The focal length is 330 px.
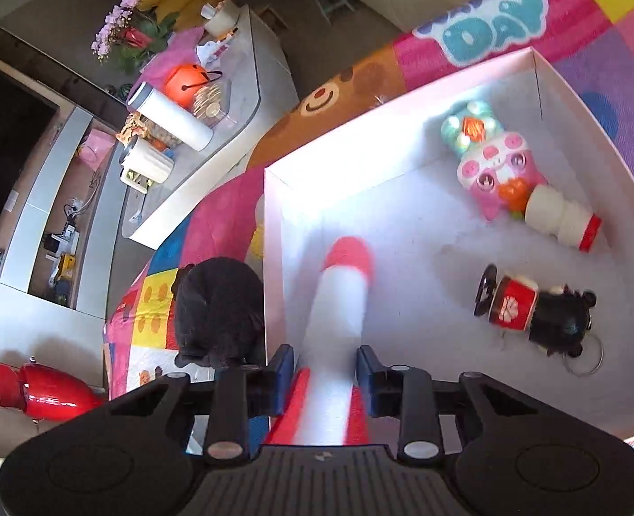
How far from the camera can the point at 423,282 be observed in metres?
0.198

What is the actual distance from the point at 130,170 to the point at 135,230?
174mm

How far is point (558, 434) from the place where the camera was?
1.91 inches

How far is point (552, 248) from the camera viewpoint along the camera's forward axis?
15.3 centimetres

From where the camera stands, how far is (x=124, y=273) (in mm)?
1773

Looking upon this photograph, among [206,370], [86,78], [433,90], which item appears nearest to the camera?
[433,90]

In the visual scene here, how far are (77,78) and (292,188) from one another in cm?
333.0

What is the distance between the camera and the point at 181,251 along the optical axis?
0.385m

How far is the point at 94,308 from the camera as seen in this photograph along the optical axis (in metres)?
1.679

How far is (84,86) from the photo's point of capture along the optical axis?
2188 millimetres

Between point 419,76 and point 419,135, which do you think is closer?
point 419,135

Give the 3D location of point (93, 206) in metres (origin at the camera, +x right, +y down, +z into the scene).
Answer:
(-1.589, -0.384, 1.965)

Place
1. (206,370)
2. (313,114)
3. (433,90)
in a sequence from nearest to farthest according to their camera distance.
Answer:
(433,90)
(206,370)
(313,114)

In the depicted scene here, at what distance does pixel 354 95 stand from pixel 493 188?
7.29 inches

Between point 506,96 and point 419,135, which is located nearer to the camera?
point 506,96

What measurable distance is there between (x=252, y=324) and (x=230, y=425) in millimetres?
177

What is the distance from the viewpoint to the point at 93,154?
7.142 ft

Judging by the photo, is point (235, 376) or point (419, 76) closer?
point (235, 376)

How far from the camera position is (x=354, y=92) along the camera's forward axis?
11.59 inches

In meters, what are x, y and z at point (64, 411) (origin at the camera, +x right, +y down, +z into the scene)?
(-1.120, 0.655, 1.035)

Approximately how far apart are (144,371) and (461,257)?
0.371m

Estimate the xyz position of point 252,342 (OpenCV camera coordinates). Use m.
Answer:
(-0.048, 0.062, 0.239)

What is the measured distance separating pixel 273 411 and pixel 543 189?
170 mm
